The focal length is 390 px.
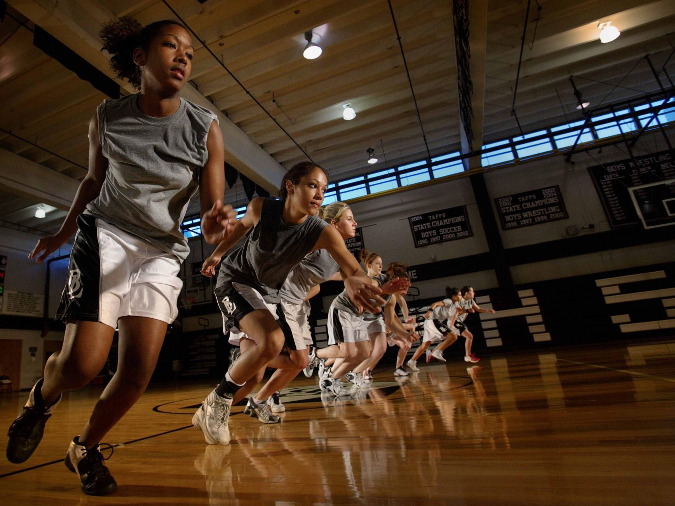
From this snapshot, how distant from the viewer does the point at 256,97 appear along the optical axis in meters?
7.33

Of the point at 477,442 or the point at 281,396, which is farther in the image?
the point at 281,396

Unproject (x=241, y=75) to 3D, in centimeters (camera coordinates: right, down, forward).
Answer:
(-168, -309, 667)

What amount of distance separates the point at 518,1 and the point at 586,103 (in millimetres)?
4203

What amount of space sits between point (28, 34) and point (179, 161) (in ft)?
20.6

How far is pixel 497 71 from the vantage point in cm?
781

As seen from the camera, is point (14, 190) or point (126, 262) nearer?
point (126, 262)

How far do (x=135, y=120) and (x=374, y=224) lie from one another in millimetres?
9767

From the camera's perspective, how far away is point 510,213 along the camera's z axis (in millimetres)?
9773

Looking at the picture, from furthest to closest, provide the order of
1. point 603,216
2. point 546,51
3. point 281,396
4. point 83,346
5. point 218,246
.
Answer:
point 603,216 > point 546,51 > point 281,396 > point 218,246 > point 83,346

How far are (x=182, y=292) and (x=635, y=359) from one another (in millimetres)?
11808

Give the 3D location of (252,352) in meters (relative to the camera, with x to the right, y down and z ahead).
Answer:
(-0.42, 0.49, 1.89)

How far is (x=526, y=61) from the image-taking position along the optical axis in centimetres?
769

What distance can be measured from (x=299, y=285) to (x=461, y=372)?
2897mm

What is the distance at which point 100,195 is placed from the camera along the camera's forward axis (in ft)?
4.34

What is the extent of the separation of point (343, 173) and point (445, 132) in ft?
9.80

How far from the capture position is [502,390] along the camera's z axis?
2.43 metres

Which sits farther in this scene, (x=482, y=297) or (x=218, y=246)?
(x=482, y=297)

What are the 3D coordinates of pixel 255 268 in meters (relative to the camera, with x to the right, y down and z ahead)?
(-0.45, 0.09, 2.10)

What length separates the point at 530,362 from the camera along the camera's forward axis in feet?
16.7

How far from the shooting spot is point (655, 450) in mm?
923

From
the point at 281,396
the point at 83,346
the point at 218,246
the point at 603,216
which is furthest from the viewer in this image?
the point at 603,216

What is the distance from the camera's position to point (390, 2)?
18.9ft
